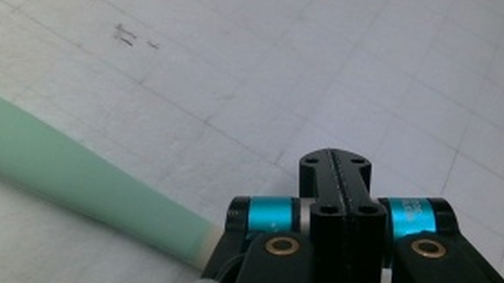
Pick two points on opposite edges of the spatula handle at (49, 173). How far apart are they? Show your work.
Physical size ≈ 1.7 cm
Edge pixels: (39, 195), (68, 137)
Size in pixels = √((68 − 39)² + (195 − 137)²) = 65 px
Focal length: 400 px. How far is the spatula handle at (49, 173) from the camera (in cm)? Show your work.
Distance from the camera = focal length × physical size ÷ size in pixels = 400 × 1.7 ÷ 65 = 10.5 cm
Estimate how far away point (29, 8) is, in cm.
12.4
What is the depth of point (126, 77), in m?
0.120
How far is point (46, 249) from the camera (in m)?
0.094
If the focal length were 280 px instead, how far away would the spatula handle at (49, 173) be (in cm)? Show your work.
Distance from the camera = focal length × physical size ÷ size in pixels = 280 × 1.7 ÷ 65 = 7.3 cm
